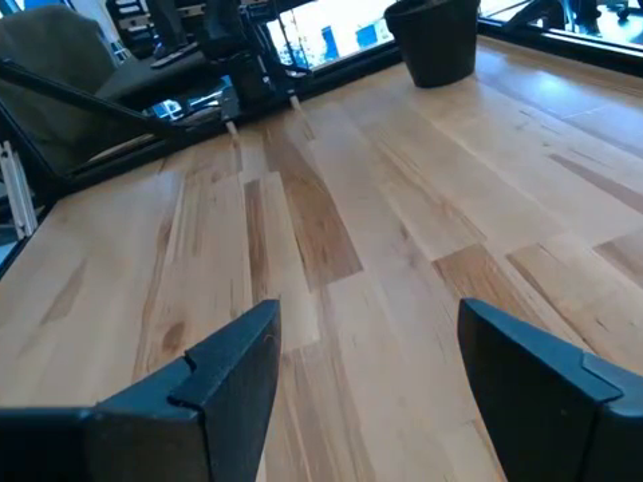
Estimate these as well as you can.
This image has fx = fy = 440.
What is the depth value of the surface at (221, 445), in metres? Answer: 0.064
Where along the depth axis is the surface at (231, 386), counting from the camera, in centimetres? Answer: 6.7
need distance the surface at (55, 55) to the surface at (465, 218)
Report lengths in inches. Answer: 59.0
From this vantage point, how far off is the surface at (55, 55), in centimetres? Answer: 135.8
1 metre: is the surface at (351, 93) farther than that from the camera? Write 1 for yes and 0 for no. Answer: 0
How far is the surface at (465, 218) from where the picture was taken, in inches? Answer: 13.0
